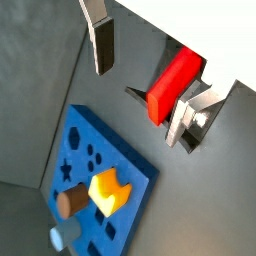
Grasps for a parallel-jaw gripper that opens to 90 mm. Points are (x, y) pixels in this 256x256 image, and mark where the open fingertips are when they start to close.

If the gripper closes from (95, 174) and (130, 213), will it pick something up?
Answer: Yes

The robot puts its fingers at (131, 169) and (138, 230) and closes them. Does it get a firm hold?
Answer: No

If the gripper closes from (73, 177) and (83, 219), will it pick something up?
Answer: Yes

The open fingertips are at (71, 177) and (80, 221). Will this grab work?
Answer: Yes

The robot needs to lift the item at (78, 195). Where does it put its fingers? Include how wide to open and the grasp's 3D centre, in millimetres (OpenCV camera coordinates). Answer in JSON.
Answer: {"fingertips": [[71, 180], [80, 218]], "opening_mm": 62, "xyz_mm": [-105, 112, 332]}

